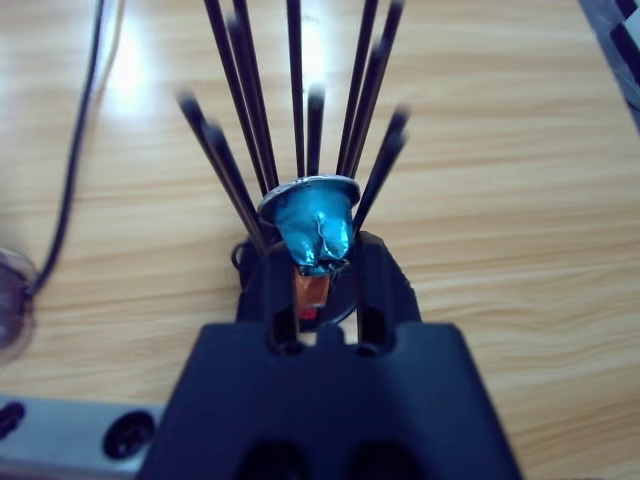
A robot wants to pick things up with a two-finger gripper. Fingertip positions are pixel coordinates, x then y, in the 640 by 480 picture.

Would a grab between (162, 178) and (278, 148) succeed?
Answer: Yes

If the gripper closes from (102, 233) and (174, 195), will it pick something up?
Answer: No

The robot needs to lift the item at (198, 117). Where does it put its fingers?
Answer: [[191, 184], [257, 153]]

